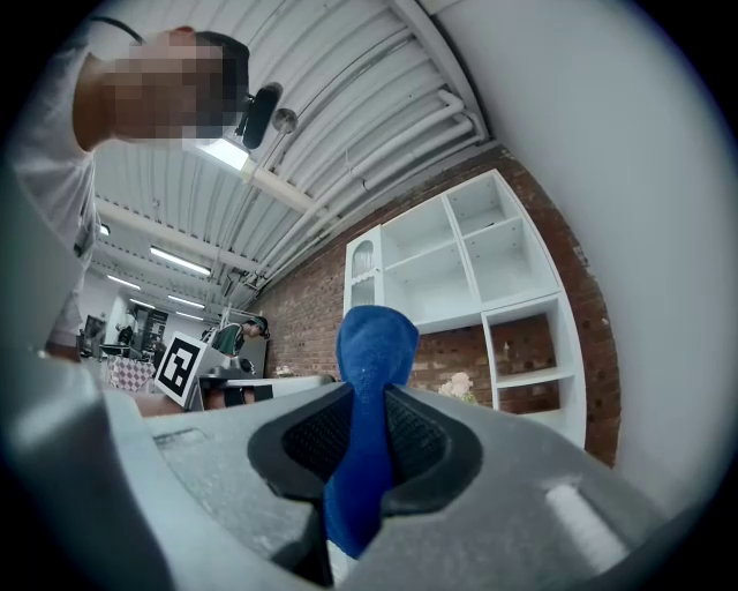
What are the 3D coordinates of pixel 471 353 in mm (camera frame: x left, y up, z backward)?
(-512, -303, -805)

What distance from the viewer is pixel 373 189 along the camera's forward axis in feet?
4.762

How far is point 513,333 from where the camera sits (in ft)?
2.286

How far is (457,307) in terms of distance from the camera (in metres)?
0.851

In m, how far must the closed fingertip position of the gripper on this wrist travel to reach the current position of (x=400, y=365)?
0.028

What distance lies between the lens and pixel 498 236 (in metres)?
0.644

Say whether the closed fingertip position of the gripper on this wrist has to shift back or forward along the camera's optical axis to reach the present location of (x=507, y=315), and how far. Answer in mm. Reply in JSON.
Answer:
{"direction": "forward", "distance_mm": 454}

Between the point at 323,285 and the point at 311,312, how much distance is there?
326 millimetres

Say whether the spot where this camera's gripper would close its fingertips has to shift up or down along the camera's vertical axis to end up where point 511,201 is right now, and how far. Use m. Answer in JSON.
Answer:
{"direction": "up", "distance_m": 0.453}

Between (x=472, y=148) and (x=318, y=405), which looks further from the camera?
(x=472, y=148)

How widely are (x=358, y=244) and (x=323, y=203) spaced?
77.5cm

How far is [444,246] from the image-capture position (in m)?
0.737

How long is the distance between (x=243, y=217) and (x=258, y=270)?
868 mm

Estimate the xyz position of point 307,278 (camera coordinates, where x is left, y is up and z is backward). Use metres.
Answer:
(0.847, 0.214, -2.202)

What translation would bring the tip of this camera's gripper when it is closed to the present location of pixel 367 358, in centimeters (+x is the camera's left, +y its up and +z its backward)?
(-0.4, 1.2, -0.2)

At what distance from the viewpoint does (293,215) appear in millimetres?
2073

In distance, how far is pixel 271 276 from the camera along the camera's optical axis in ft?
8.835

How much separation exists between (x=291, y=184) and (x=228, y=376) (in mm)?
2179

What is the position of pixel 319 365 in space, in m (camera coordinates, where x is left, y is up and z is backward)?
(0.488, -0.662, -1.539)

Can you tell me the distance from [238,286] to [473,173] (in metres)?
4.287

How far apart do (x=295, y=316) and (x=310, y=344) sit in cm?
57.0

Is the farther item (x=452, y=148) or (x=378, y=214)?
(x=378, y=214)

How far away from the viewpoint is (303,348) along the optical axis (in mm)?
1796

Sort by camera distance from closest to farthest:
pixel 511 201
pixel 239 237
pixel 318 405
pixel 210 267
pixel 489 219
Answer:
pixel 318 405, pixel 511 201, pixel 489 219, pixel 239 237, pixel 210 267

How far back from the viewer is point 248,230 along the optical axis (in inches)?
87.95

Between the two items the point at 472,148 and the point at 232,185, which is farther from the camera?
the point at 232,185

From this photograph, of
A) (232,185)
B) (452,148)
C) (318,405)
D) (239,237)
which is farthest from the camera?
(239,237)
